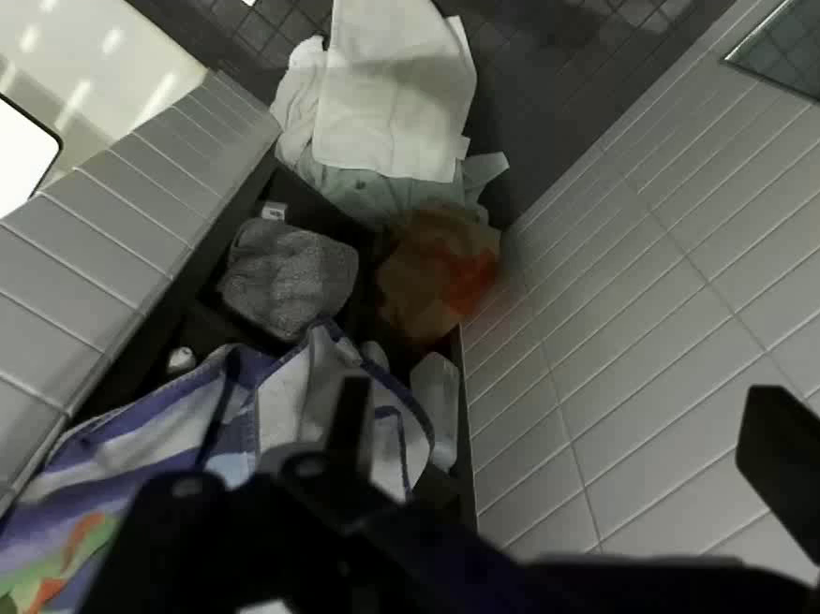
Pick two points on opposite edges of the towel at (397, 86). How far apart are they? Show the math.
Physical span: about 28.0 cm
Edges: (324, 76), (472, 97)
Apparent span = sqrt((472 - 324)^2 + (97 - 76)^2) = 149 px
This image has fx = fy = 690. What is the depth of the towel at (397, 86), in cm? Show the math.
Distance from the camera = focal length * physical span / apparent span = 690 * 28.0 / 149 = 129.7 cm
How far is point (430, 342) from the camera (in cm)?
122.1
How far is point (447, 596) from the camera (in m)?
0.080
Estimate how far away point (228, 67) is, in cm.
131.2
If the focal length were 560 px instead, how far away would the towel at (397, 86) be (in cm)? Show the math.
Distance from the camera = focal length * physical span / apparent span = 560 * 28.0 / 149 = 105.2 cm
